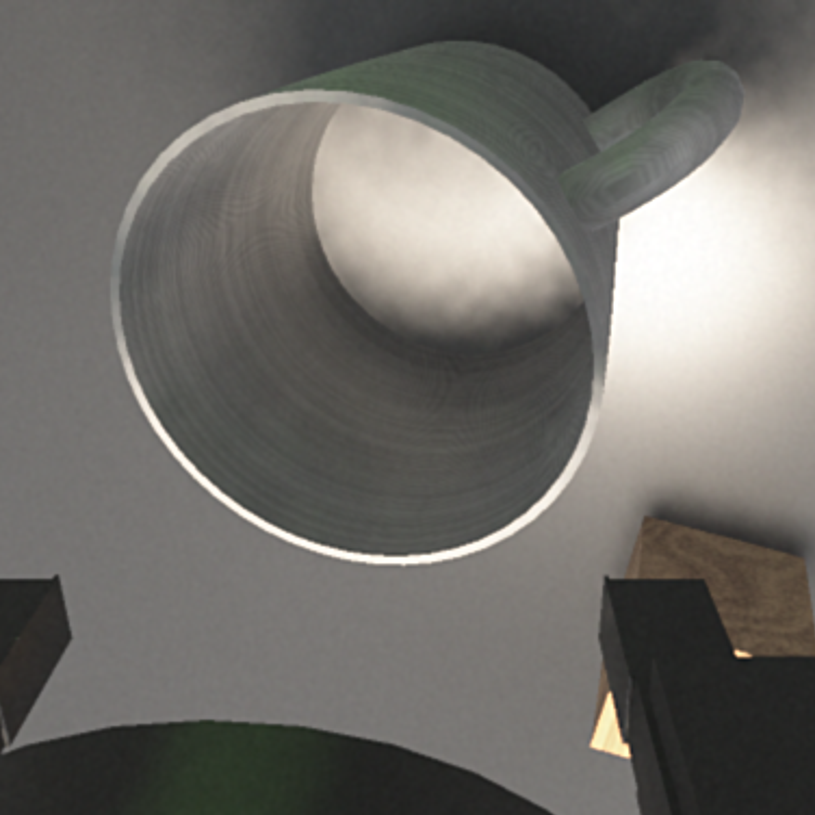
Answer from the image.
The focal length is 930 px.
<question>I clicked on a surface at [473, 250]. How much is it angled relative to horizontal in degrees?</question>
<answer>0</answer>
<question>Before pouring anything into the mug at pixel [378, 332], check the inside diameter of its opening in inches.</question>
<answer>3.1</answer>
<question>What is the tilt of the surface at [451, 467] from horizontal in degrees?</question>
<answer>87</answer>
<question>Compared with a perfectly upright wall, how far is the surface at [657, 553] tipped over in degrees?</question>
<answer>0</answer>
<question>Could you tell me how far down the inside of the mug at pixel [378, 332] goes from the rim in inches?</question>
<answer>3.0</answer>
